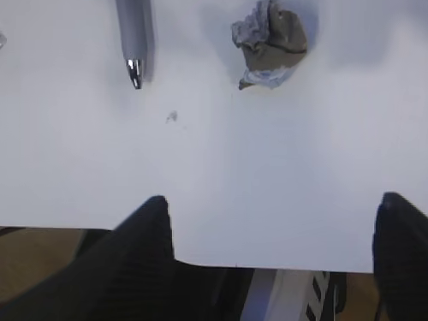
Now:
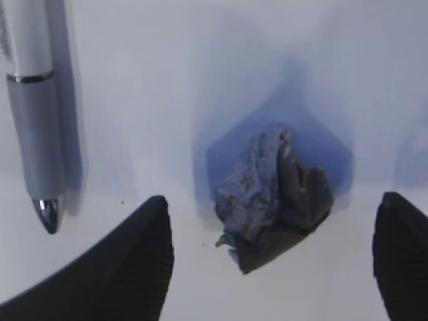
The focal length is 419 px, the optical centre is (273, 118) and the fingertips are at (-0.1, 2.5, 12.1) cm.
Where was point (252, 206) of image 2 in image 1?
[252, 32]
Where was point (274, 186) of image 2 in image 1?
[266, 24]
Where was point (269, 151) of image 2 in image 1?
[263, 9]
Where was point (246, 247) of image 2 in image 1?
[249, 51]
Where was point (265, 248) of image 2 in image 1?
[260, 51]
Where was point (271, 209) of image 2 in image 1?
[264, 35]
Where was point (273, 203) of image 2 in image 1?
[265, 32]
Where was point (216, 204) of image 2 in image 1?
[232, 35]
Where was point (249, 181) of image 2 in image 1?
[251, 24]
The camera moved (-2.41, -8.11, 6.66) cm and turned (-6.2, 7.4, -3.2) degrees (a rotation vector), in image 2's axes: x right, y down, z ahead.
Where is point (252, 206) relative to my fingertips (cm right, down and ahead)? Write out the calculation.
Same point in image 1: (252, 32)
Lens distortion: small
Without the rotation = (252, 32) rotated by (6.2, -7.4, 3.2) degrees = (202, -21)
Shift in y = -21 - 206 = -227 px
Pixels from centre = -21 - 118 = -139 px
Depth = (focal length * move down - pixels from centre * move ahead) / shift = (419 * (-8.11) - (-139) * 6.66) / (-227) = (-3398.09 - (-925.74)) / (-227) = -2472.35 / (-227) = 10.9 cm
Right of the camera = (x - centre x) * depth / focal length = (252 - 273) * 10.9 / 419 = -0.5 cm
Down from the camera = (y - centre y) * depth / focal length = (206 - 118) * 10.9 / 419 = 2.3 cm
From the fingertips = (right, down, depth) - fingertips = (-0.5, 2.3, 10.9) - (-0.1, 2.5, 12.1) = (-0.4, -0.2, -1.2) cm
Between the fingers? yes
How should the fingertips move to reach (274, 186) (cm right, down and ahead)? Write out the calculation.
Same point in image 1: (266, 24)
Lens distortion: small
Without the rotation = (266, 24) rotated by (6.2, -7.4, 3.2) degrees = (217, -28)
Shift in y = -28 - 186 = -214 px
Pixels from centre = -28 - 118 = -146 px
Depth = (focal length * move down - pixels from centre * move ahead) / shift = (419 * (-8.11) - (-146) * 6.66) / (-214) = (-3398.09 - (-972.36)) / (-214) = -2425.73 / (-214) = 11.3 cm
Right of the camera = (x - centre x) * depth / focal length = (274 - 273) * 11.3 / 419 = 0.0 cm
Down from the camera = (y - centre y) * depth / focal length = (186 - 118) * 11.3 / 419 = 1.8 cm
From the fingertips = (right, down, depth) - fingertips = (0.0, 1.8, 11.3) - (-0.1, 2.5, 12.1) = (0.1, -0.7, -0.8) cm
Between the fingers? yes
